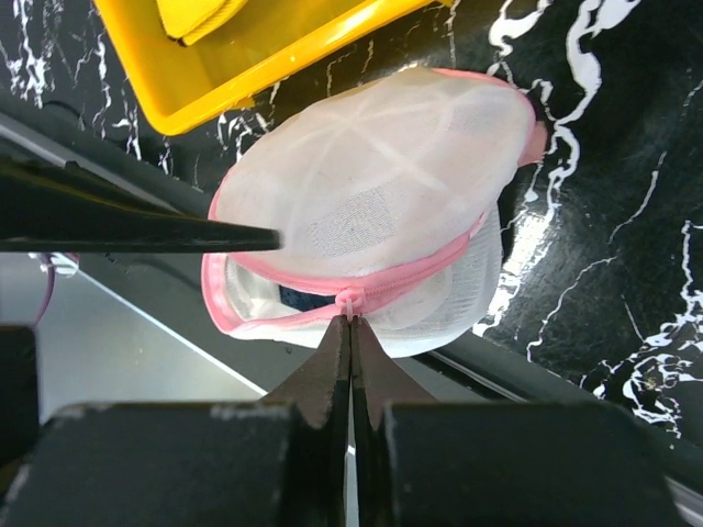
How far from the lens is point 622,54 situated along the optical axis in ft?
0.699

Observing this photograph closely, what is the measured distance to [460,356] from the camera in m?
0.319

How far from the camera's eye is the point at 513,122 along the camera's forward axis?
0.554ft

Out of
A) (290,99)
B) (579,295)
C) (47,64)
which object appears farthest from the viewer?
(47,64)

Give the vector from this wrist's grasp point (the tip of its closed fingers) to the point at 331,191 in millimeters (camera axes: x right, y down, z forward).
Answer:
(-8, -49, 19)

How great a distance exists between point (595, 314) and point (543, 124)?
0.118 meters

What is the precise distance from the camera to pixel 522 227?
0.263m

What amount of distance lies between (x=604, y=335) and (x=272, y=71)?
0.818 feet

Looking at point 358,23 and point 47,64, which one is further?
point 47,64

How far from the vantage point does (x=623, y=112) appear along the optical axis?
221 millimetres

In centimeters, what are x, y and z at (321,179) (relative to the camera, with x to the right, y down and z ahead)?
(-1.4, -3.6, 17.2)

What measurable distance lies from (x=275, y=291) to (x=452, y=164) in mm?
82

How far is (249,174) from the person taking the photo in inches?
7.29

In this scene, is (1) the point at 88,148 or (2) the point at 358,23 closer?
(2) the point at 358,23

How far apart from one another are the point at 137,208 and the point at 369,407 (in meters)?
0.098

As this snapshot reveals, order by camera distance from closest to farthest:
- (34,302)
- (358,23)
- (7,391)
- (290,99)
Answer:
(7,391) → (358,23) → (290,99) → (34,302)

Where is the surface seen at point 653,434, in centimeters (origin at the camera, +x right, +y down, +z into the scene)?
(18.9, 10.5, 27.0)

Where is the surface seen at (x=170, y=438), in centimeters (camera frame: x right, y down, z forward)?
(-1.4, 1.3, 3.3)

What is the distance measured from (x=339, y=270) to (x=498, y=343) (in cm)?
18.5

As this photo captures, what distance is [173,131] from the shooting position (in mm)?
279

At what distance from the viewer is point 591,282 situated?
0.256 metres

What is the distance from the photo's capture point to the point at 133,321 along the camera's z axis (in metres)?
0.474

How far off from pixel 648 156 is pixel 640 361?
12.2 cm

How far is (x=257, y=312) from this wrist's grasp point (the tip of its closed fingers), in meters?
0.038

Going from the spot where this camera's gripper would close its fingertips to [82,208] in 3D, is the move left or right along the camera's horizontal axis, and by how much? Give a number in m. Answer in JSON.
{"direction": "left", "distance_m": 0.057}

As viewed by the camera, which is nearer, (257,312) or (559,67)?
(257,312)

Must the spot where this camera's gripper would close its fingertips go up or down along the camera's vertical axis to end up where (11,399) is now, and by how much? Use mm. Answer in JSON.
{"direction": "down", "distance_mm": 23}
